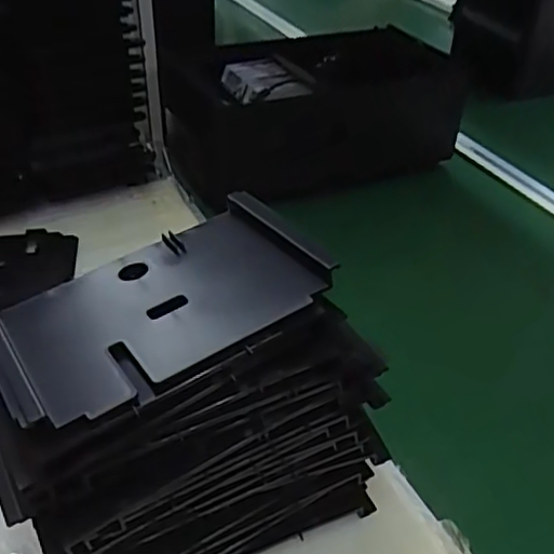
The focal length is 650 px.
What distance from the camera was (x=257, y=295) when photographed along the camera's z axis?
1.195 feet

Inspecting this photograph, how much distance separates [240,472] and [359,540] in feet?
0.385

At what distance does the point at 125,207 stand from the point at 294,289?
453mm

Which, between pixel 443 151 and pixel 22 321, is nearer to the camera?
pixel 22 321

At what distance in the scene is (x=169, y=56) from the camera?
794 mm

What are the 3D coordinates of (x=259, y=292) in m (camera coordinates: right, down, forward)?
(-0.010, 0.009, 0.366)

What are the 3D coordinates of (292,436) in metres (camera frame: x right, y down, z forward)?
(0.009, 0.093, 0.373)

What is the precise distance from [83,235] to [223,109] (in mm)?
224

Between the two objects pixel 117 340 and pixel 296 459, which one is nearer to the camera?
pixel 117 340

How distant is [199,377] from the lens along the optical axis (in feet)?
1.071

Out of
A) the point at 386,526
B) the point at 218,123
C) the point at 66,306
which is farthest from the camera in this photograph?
the point at 218,123

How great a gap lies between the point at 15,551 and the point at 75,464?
0.171m

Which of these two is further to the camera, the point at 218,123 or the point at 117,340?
the point at 218,123

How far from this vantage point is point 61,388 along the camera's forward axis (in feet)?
1.067

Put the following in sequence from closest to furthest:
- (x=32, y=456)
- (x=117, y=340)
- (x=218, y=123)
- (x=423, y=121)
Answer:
(x=32, y=456)
(x=117, y=340)
(x=218, y=123)
(x=423, y=121)

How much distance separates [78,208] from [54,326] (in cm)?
42.7

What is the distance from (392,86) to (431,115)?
9.1cm

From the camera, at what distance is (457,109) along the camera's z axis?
0.859m

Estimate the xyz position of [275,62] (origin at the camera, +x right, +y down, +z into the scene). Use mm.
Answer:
(-1, -273, 863)

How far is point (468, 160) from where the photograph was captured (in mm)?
895

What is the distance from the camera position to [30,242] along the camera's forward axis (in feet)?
2.346

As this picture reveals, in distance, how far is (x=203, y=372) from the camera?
0.328 m

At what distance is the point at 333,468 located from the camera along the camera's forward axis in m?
0.411
